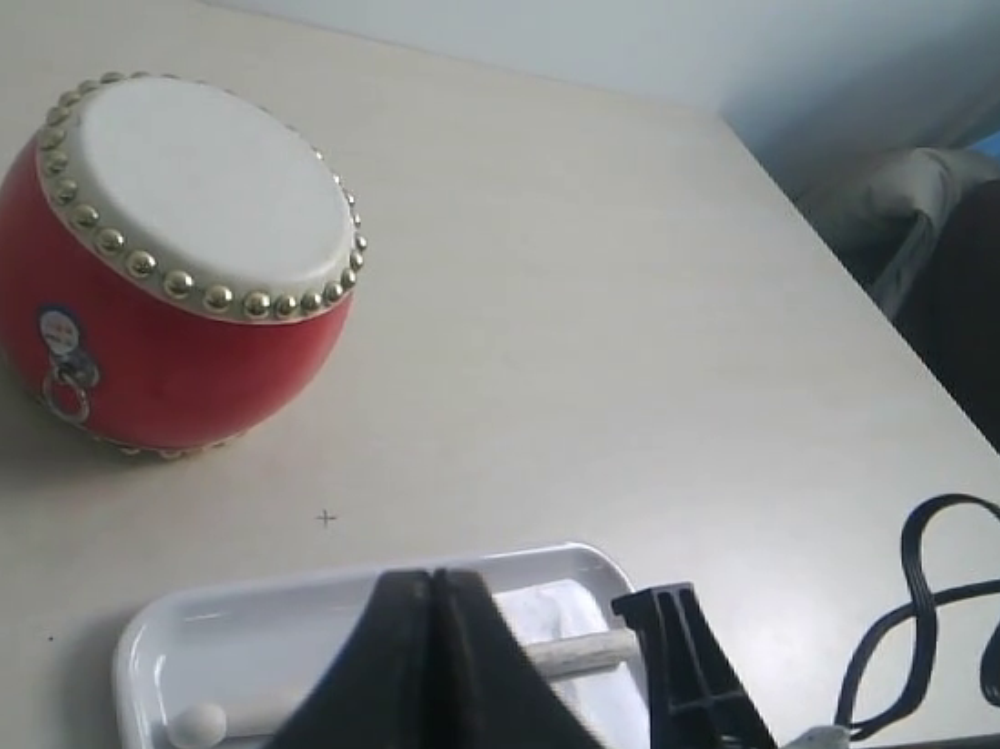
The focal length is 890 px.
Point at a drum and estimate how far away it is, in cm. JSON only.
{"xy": [175, 245], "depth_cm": 29.7}
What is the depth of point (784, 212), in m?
0.942
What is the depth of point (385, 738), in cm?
7.7
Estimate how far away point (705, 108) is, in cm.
98.5
